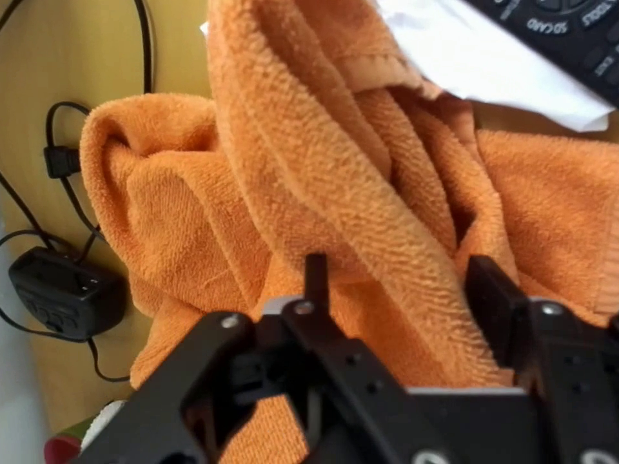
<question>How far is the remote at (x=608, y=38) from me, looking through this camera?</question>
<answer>16.7 cm</answer>
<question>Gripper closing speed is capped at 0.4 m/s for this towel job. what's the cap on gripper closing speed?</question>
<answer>The gripper closing speed is capped at 0.4 m/s.</answer>
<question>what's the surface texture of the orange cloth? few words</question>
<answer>fuzzy, looped terry</answer>
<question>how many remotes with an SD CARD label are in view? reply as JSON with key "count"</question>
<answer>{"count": 1}</answer>
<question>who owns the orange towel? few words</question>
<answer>can't tell from a photo</answer>
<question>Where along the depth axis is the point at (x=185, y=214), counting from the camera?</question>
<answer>24.6 cm</answer>
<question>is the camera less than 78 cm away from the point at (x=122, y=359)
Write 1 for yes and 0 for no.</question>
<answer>1</answer>
